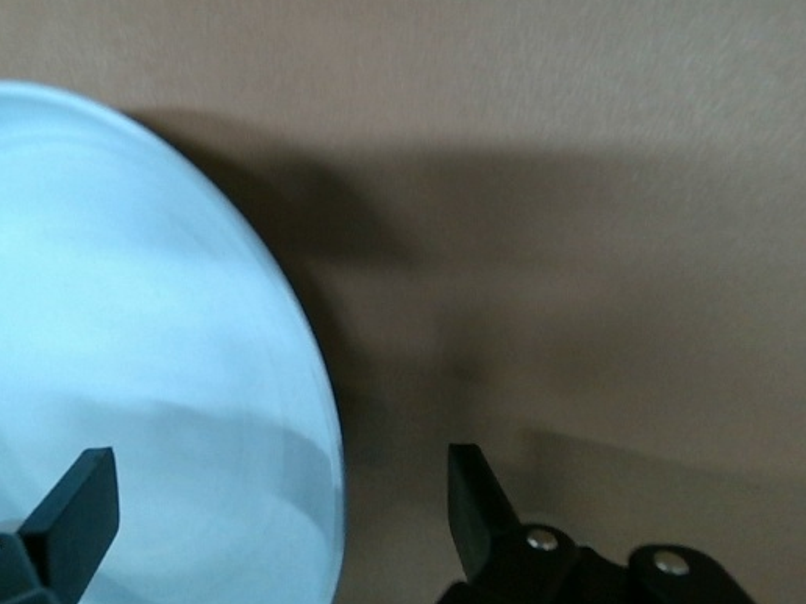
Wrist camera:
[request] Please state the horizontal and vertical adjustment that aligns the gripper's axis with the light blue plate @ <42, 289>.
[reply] left: 8.2 centimetres; up: 3.9 centimetres
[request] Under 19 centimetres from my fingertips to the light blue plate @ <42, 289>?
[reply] yes
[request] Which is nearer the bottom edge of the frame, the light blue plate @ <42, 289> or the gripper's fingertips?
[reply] the gripper's fingertips
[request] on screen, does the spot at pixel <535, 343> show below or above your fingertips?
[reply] above
